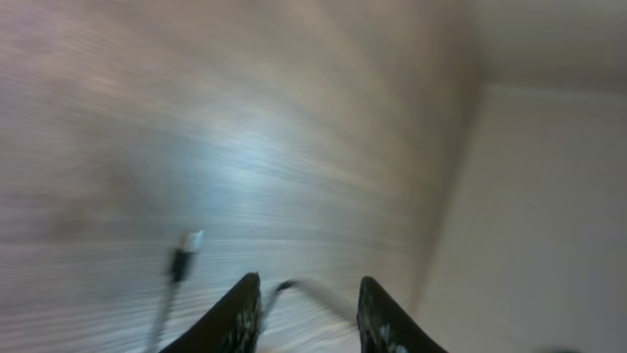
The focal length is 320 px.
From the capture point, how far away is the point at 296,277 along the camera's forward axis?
1.274 ft

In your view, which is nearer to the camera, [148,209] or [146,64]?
[146,64]

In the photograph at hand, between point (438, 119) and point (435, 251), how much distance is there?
0.430 metres

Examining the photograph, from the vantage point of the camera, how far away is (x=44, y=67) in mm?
157

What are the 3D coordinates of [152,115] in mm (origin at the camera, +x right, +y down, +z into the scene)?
(-104, -40, 204)

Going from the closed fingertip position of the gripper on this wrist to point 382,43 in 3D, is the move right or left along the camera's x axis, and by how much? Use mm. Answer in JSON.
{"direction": "right", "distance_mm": 89}

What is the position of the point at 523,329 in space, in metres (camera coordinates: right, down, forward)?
(0.515, 0.375, 0.772)

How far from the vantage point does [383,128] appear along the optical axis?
1.542 feet

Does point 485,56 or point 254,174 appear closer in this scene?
point 254,174

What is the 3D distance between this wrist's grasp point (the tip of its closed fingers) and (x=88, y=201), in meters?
0.164

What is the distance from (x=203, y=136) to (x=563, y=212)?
0.869 meters

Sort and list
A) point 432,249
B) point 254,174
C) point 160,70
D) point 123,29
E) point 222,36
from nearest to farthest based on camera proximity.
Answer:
point 123,29
point 160,70
point 222,36
point 254,174
point 432,249

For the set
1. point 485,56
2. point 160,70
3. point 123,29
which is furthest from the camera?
point 485,56

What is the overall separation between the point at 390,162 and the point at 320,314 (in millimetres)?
259

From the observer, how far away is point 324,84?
335mm

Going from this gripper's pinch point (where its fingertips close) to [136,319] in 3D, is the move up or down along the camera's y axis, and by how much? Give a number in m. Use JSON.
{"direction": "down", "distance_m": 0.071}

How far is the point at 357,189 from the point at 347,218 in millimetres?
43

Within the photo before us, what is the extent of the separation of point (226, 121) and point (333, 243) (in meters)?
0.253

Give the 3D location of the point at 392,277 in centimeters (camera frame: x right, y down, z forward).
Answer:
(17.0, 21.8, 68.9)

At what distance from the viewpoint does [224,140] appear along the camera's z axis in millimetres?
254

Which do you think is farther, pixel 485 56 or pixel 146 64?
pixel 485 56

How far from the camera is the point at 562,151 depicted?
2.548 feet

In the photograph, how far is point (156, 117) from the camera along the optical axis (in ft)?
0.675

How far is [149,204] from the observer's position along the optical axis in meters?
0.217

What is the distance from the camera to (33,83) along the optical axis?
15.5cm

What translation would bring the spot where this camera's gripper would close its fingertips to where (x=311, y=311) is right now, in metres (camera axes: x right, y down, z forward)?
(-0.003, 0.152, 0.346)

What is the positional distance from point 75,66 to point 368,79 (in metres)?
0.313
